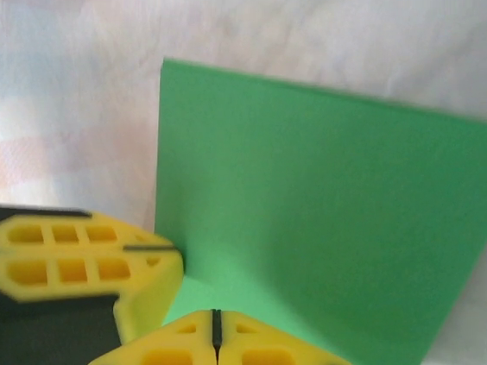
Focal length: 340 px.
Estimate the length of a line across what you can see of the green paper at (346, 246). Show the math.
Actual size ~ 9.8 cm
Edges: (156, 206), (470, 272)
Apparent size = sqrt((470 - 156)**2 + (272 - 206)**2) = 321 px
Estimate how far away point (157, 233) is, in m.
0.14
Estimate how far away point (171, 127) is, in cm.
11.7
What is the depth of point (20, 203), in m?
0.23
